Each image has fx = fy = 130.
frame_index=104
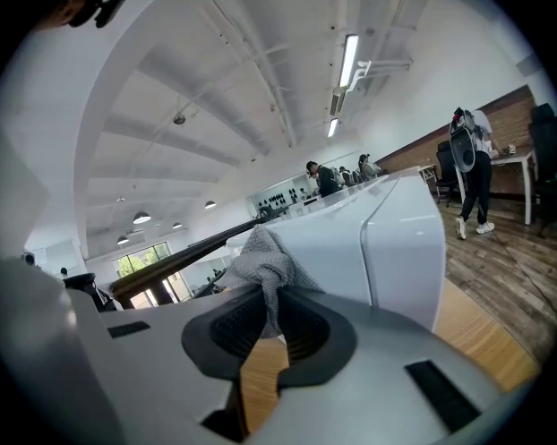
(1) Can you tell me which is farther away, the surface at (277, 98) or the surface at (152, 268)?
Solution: The surface at (277, 98).
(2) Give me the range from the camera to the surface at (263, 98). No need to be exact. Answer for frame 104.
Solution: 2.6 m.
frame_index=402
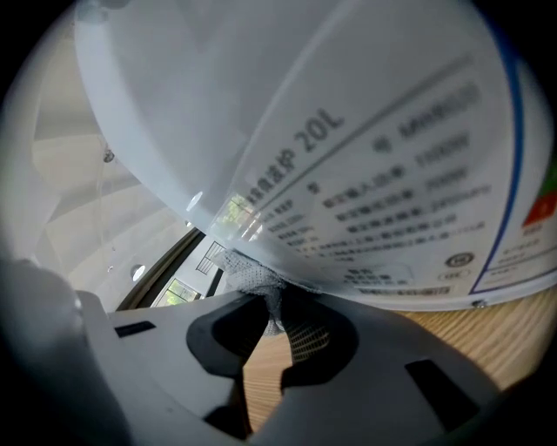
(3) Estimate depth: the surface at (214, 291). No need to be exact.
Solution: 0.5 m.
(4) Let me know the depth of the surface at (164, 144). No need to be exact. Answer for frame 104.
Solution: 2.5 m.
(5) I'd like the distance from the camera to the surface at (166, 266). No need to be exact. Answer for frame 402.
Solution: 0.4 m.
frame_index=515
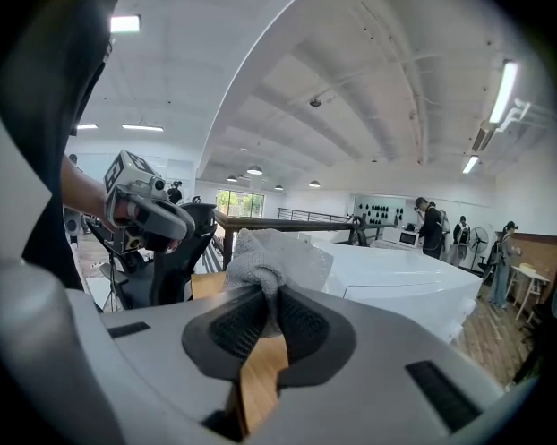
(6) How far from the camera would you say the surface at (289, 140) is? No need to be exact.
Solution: 4.6 m.
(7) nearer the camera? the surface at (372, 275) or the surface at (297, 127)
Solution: The surface at (372, 275).
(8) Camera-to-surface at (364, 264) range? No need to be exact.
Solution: 0.3 m.
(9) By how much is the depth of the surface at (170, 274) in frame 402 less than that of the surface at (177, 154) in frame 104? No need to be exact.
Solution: 2.9 m.
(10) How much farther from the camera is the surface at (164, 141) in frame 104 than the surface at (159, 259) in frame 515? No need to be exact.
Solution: 2.0 m.
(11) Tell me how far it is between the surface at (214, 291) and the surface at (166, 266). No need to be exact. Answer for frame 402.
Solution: 0.2 m.
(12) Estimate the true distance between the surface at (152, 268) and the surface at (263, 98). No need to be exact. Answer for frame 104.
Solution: 3.8 m.
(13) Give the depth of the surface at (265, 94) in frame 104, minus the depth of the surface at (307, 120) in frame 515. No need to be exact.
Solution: -1.0 m.
